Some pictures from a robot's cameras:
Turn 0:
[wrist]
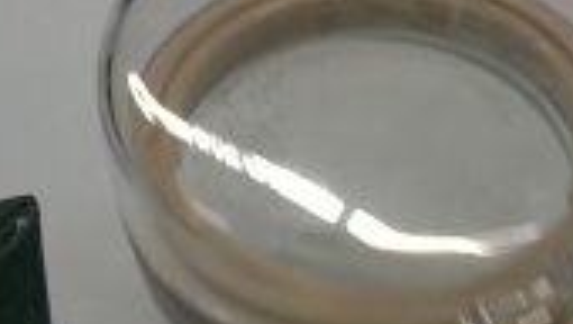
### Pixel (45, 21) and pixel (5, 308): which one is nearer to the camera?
Weighing pixel (45, 21) against pixel (5, 308) for camera distance, the nearer is pixel (5, 308).

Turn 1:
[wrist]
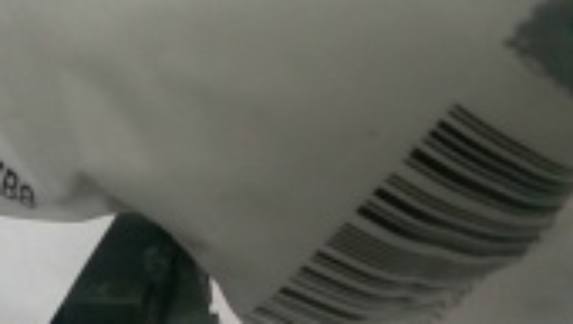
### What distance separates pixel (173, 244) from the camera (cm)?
The z-distance from the camera to pixel (173, 244) is 8.4 centimetres.

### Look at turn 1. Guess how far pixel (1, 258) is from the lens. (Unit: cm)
The photo places pixel (1, 258) at a depth of 18.1 centimetres.

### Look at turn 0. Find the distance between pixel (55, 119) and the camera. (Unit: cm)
Seen from the camera, pixel (55, 119) lies at a depth of 24.8 centimetres.

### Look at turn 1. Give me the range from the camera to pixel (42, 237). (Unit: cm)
Pixel (42, 237) sits 18.8 centimetres from the camera.

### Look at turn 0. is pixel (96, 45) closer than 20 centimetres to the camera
No

